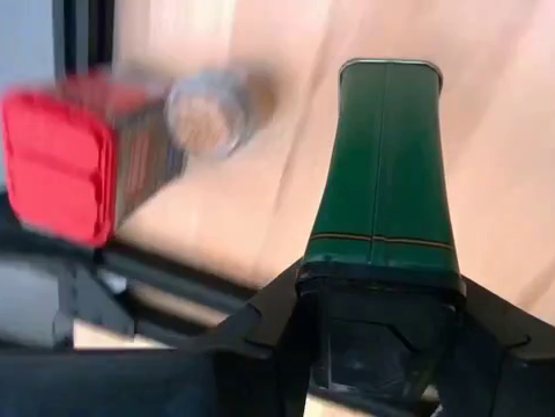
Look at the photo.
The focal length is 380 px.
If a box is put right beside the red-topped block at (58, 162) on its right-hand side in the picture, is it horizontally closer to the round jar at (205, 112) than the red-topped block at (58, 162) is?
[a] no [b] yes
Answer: [b]
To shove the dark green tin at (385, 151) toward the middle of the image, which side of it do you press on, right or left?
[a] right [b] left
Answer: [a]
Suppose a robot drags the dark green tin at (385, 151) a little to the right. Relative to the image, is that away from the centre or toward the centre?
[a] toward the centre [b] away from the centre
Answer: [b]
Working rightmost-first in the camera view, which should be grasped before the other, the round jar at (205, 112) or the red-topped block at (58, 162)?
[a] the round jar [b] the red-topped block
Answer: [a]
